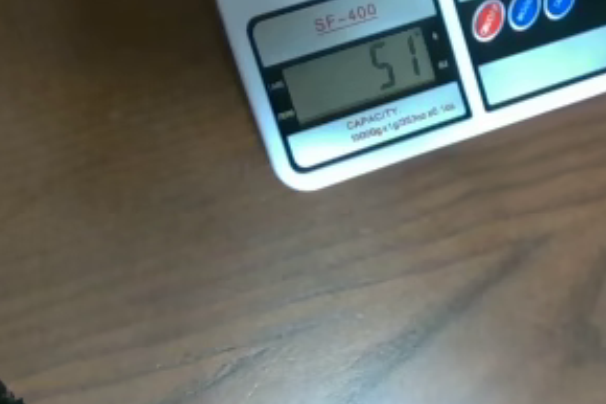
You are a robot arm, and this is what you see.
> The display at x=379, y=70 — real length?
5.0 centimeters
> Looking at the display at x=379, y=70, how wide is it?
2.1 centimeters
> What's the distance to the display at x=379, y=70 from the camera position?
23.9 centimeters
